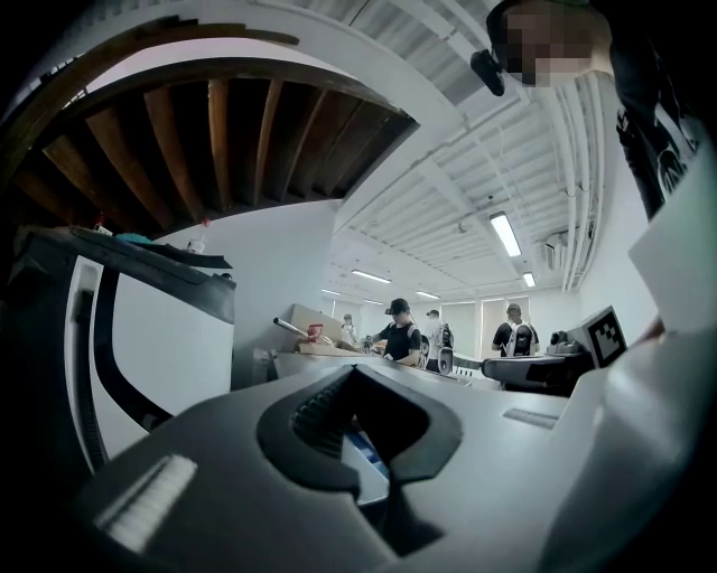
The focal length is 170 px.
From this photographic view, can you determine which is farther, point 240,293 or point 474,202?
point 474,202

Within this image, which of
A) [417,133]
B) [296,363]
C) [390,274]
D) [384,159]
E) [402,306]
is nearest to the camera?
[296,363]

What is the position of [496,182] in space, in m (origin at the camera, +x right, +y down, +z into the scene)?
(1.664, -1.193, 1.430)

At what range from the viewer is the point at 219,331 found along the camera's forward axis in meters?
0.316

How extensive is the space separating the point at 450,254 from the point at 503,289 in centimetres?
239.6

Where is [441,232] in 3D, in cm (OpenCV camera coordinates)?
(146.7, -88.4, 254.7)

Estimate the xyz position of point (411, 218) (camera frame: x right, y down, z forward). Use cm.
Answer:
(88.4, -101.5, 239.5)

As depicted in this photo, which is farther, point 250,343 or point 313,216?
point 313,216

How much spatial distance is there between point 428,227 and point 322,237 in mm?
1748

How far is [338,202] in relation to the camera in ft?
6.530

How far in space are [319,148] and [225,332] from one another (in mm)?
1399

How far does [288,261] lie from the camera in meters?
1.623

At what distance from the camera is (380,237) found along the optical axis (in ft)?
9.979

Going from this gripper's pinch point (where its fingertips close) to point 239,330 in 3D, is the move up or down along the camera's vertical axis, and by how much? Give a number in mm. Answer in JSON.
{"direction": "down", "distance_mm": 354}

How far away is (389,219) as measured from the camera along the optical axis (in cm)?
249.8

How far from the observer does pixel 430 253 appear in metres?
3.286

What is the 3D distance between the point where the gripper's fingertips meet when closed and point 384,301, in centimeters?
468.5

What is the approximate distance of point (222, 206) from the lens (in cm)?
115.0

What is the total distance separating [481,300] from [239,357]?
5728 mm

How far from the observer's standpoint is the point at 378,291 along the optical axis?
4764 millimetres

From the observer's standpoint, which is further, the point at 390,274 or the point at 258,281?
the point at 390,274

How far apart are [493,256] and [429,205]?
2107 mm

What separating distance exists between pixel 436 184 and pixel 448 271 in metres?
3.028

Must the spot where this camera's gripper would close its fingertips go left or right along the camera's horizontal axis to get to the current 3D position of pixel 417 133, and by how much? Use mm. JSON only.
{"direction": "right", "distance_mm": 475}

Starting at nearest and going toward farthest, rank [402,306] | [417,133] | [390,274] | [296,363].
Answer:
[296,363] < [417,133] < [402,306] < [390,274]

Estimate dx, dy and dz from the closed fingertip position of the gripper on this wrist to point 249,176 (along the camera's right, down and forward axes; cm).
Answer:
(-79.6, -88.0, 91.5)

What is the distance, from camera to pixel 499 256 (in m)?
2.725
